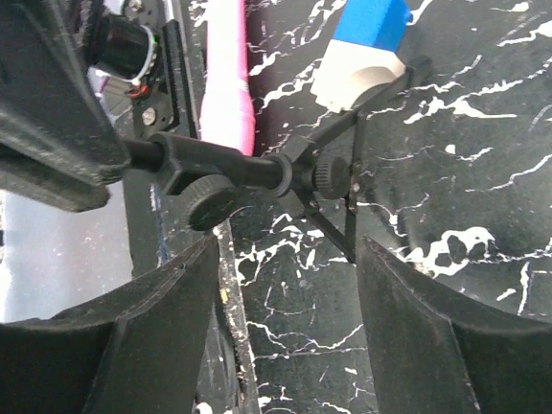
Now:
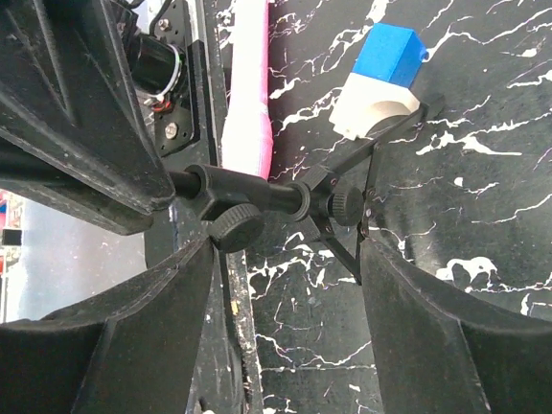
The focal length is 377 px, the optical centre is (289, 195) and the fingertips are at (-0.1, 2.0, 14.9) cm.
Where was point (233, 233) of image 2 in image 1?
[203, 205]
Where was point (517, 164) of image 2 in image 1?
[511, 126]
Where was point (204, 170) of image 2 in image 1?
[167, 138]
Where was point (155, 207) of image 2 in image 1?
[105, 175]
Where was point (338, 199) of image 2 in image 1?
[322, 170]
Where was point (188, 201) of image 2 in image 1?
[152, 175]
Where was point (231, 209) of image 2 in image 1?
[199, 180]
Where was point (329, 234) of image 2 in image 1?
[314, 209]
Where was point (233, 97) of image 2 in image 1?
[210, 74]
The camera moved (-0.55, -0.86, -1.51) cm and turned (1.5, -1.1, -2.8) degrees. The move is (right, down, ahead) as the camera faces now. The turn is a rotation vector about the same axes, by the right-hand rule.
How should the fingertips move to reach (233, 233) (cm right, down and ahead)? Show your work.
Same point in image 1: (203, 205)
Lens distortion: small
With the camera's turn undone = (203, 205) rotated by (-1.5, 1.1, 2.8) degrees = (210, 211)
Shift in x = 210 − 233 = -23 px
Pixels from centre = 210 − 289 = -79 px
Depth = (focal length × move right − pixels from centre × move ahead) / shift = (377 × (-0.55) − (-79) × (-1.51)) / (-23) = (-207.35 − 119.29) / (-23) = -326.64 / (-23) = 14.2 cm
Right of the camera = (x − centre x) × depth / focal length = (233 − 289) × 14.2 / 377 = -2.1 cm
Down from the camera = (y − centre y) × depth / focal length = (233 − 195) × 14.2 / 377 = 1.4 cm
From the fingertips = (right, down, depth) − fingertips = (-2.1, 1.4, 14.2) − (-0.1, 2.0, 14.9) = (-2.0, -0.6, -0.7) cm
Between the fingers? yes
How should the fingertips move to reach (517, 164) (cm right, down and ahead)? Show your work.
Same point in image 1: (511, 126)
Lens distortion: small
With the camera's turn undone = (511, 126) rotated by (-1.5, 1.1, 2.8) degrees = (523, 147)
Shift in y = 147 − 164 = -17 px
Pixels from centre = 147 − 195 = -48 px
Depth = (focal length × move down − pixels from centre × move ahead) / shift = (377 × (-0.86) − (-48) × (-1.51)) / (-17) = (-324.22 − 72.48) / (-17) = -396.7 / (-17) = 23.3 cm
Right of the camera = (x − centre x) × depth / focal length = (517 − 289) × 23.3 / 377 = 14.1 cm
Down from the camera = (y − centre y) × depth / focal length = (164 − 195) × 23.3 / 377 = -1.9 cm
From the fingertips = (right, down, depth) − fingertips = (14.1, -1.9, 23.3) − (-0.1, 2.0, 14.9) = (14.2, -3.9, 8.4) cm
Between the fingers? no
